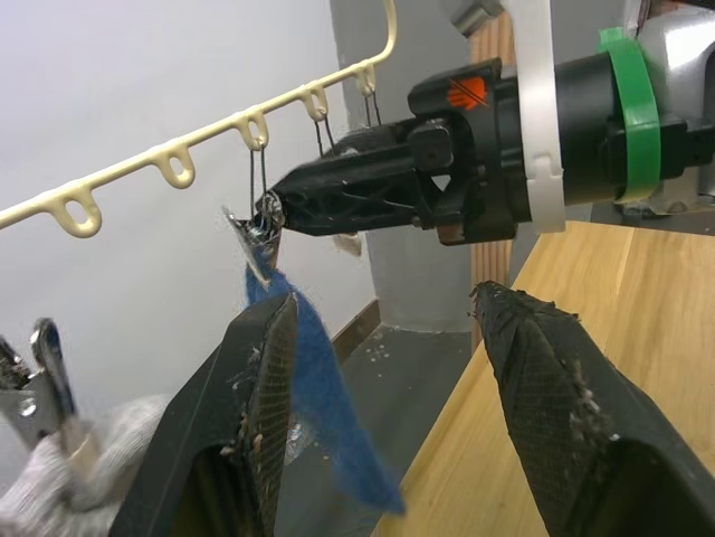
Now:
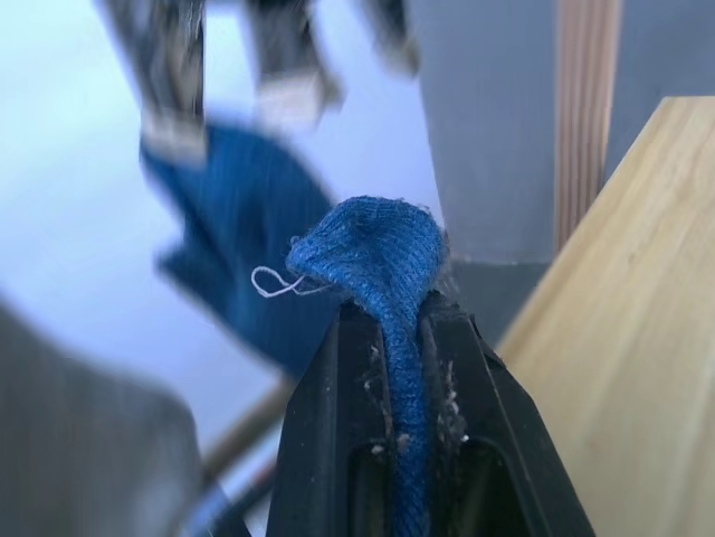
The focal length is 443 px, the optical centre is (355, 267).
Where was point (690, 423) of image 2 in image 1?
hidden
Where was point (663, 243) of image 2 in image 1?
hidden
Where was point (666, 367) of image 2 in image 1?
hidden
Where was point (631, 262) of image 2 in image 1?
hidden
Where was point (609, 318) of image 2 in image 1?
hidden
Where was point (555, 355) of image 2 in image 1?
[474, 429]
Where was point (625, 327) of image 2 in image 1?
hidden
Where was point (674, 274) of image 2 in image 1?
hidden
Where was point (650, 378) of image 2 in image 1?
hidden
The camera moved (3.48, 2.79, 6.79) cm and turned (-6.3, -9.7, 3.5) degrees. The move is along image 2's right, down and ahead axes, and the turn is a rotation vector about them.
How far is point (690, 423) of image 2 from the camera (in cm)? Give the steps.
Match in image 1: hidden, so can't triangulate
Estimated depth: about 22.0 cm
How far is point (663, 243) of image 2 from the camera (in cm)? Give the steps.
Match in image 1: hidden, so can't triangulate
Estimated depth: about 29.5 cm
